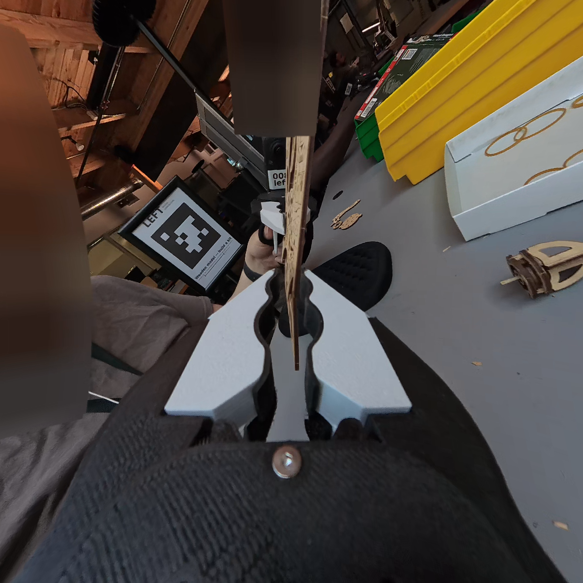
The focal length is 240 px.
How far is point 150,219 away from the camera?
0.73m

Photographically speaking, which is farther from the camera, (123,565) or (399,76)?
(399,76)

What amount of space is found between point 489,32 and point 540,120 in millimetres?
238

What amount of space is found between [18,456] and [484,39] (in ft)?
2.70

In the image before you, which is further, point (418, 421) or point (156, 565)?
point (418, 421)

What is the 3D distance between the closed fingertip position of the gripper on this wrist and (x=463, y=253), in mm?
188

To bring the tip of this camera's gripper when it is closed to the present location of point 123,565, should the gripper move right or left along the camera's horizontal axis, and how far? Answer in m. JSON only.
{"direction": "left", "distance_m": 0.025}

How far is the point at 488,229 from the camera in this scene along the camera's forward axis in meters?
0.23

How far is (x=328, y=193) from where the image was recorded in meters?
0.79

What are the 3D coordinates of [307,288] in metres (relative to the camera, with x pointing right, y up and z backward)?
(0.008, 0.002, -0.116)

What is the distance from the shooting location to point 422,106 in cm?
31.5

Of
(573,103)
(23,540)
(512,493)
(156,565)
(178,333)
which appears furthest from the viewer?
(178,333)

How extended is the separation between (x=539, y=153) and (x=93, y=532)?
0.40 meters

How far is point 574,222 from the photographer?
0.597 feet

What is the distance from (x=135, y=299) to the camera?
0.42 metres

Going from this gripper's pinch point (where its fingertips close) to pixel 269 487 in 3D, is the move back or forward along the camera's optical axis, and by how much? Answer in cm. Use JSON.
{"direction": "back", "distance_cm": 10.7}

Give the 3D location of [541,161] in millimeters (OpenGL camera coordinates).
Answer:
(246, 128, -240)

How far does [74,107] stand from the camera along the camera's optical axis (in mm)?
3869

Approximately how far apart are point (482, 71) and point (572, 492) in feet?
1.31

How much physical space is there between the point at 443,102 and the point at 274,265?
312 mm

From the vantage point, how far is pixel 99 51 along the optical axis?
3.12m

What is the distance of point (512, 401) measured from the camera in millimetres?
142

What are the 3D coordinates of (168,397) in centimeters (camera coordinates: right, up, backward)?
(-3.4, -2.9, -6.7)

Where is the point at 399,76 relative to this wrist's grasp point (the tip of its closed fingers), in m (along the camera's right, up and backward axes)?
(0.270, 0.520, -0.454)

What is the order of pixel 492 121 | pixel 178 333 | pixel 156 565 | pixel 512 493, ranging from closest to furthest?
pixel 156 565
pixel 512 493
pixel 492 121
pixel 178 333

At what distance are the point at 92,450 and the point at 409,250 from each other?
0.32m

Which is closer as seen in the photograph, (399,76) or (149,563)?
(149,563)
